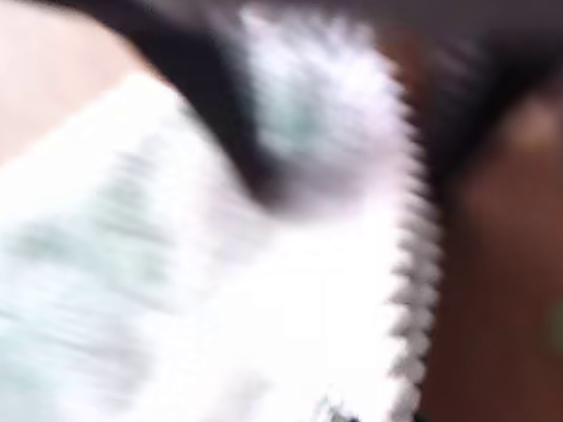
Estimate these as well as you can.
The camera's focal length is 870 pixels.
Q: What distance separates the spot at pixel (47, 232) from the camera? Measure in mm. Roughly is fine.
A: 215
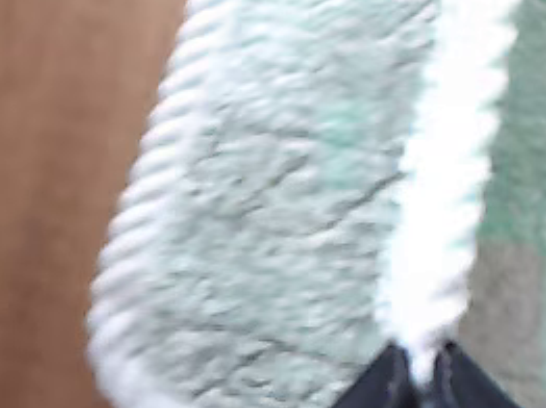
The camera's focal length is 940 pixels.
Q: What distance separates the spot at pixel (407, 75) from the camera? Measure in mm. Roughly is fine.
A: 185
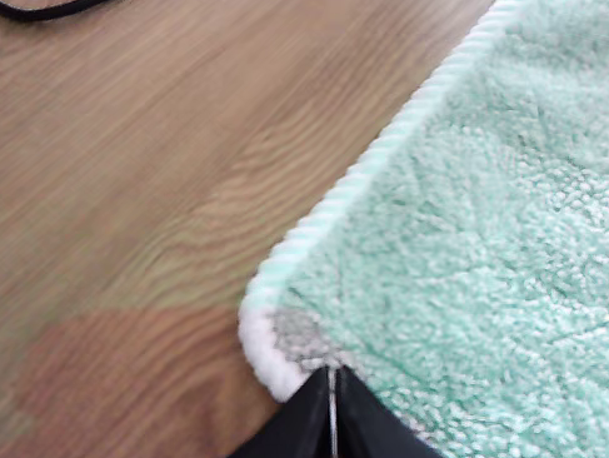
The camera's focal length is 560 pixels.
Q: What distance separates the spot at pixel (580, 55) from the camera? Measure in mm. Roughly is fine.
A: 201
